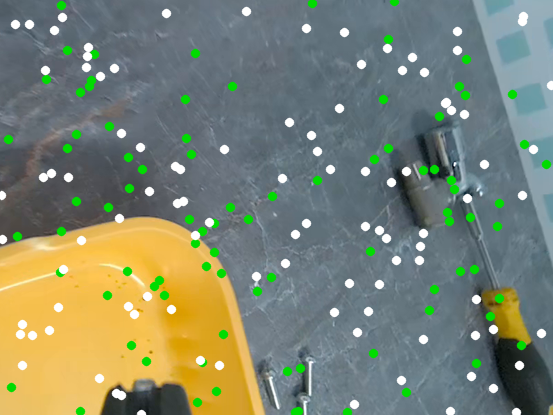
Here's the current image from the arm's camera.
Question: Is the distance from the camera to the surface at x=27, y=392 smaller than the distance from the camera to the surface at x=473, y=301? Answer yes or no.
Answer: Yes

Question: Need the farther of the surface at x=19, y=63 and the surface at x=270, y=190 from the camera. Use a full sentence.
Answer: Of the surface at x=19, y=63 and the surface at x=270, y=190, the one with the larger depth is the surface at x=270, y=190.

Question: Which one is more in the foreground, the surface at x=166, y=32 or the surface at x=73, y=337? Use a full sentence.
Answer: In the comparison between the surface at x=166, y=32 and the surface at x=73, y=337, the closer to the camera is the surface at x=73, y=337.

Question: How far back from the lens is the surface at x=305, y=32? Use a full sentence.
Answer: The surface at x=305, y=32 is at a depth of 401 millimetres.

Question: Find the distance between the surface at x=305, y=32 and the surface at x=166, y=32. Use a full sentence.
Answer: The straight-line distance between the surface at x=305, y=32 and the surface at x=166, y=32 is 136 millimetres.

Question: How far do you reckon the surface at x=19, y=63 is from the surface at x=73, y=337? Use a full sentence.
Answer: The distance separating the surface at x=19, y=63 and the surface at x=73, y=337 is roughly 150 millimetres.

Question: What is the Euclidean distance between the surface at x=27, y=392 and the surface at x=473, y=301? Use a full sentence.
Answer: The surface at x=27, y=392 and the surface at x=473, y=301 sit about 393 millimetres from each other.

